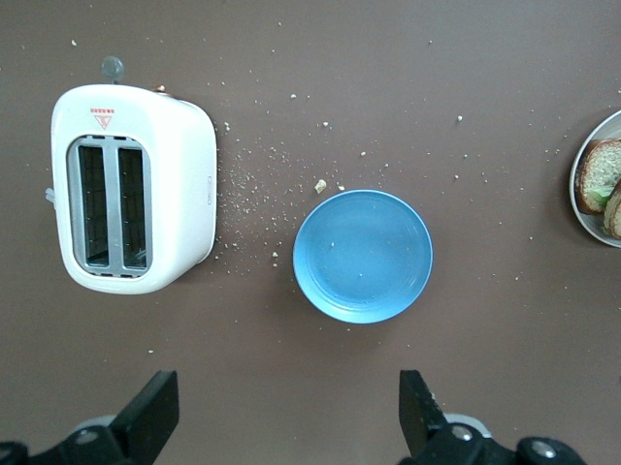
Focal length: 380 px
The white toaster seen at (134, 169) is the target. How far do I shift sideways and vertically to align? left by 18.7 cm; up by 11.5 cm
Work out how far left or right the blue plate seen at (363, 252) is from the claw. right by 8.2 cm
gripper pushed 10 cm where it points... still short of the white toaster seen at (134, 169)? yes
